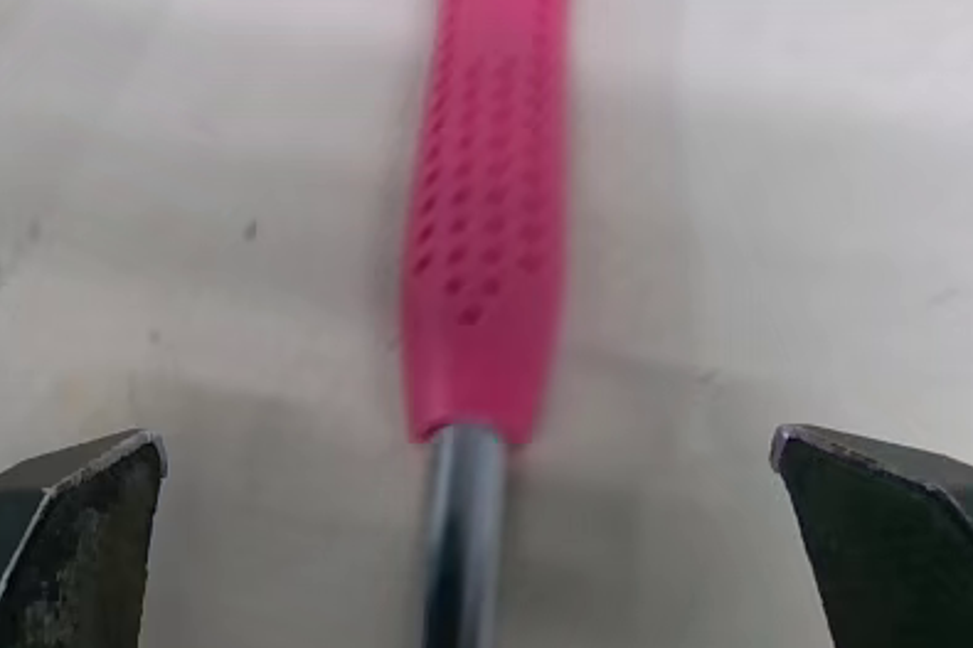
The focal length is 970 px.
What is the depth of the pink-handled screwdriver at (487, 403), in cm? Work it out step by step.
True size ≈ 1.6 cm
Edges: (407, 400), (537, 405)
Apparent size = sqrt((537 - 407)^2 + (405 - 400)^2) = 130 px
Depth = focal length * true size / apparent size = 970 * 1.6 / 130 = 11.9 cm
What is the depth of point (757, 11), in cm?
15.1
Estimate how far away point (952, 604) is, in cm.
7.0
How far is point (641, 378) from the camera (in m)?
0.12
